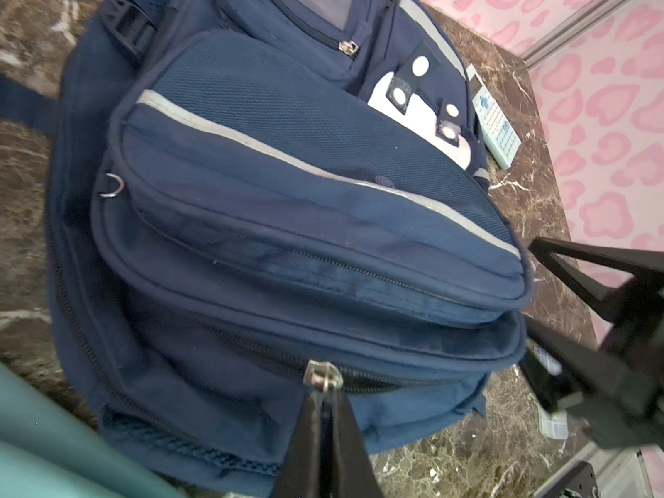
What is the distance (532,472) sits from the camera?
0.382 m

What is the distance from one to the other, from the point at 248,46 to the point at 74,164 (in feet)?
0.399

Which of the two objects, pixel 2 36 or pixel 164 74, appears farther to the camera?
pixel 2 36

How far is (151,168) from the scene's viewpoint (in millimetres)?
121

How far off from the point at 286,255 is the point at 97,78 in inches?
6.56

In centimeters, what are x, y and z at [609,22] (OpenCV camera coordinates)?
(55.8, -42.6, 57.3)

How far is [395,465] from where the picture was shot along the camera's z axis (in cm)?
27.6

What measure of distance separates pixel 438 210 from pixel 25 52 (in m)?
0.299

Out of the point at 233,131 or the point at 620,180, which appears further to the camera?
the point at 620,180

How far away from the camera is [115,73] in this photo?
0.578ft

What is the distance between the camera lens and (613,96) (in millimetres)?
574

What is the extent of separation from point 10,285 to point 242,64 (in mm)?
189

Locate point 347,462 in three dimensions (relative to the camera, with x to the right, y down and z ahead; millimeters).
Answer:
(4, 46, 64)

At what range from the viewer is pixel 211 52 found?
0.526ft

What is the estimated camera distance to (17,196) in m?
0.173

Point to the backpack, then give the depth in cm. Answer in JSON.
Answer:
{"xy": [281, 194], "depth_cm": 13.9}

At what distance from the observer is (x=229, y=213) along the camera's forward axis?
12.3cm

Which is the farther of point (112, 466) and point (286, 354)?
point (112, 466)
